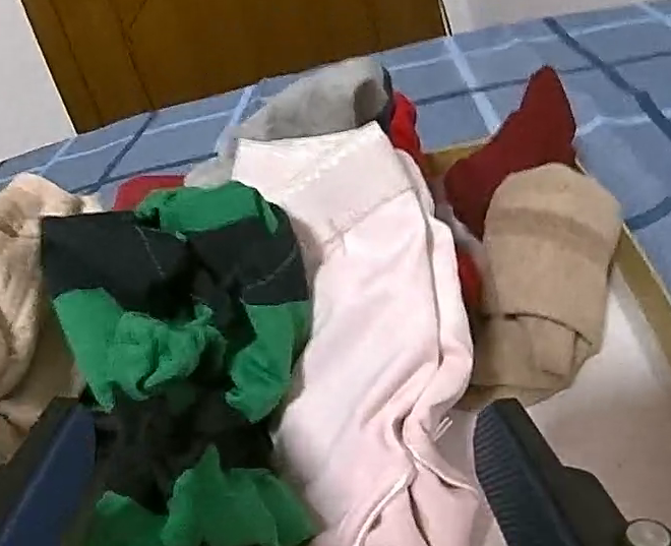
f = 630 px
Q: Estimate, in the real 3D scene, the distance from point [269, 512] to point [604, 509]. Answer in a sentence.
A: They're about 83 mm apart.
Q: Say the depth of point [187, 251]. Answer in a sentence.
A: It's about 149 mm away.
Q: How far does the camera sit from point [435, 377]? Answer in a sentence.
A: I'd estimate 148 mm.
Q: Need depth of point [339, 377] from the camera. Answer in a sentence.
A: It's roughly 151 mm from the lens.
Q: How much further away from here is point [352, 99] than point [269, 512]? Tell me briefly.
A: Approximately 52 mm.
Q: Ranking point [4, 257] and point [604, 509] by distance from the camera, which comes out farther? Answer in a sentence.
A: Point [4, 257] sits farther back.
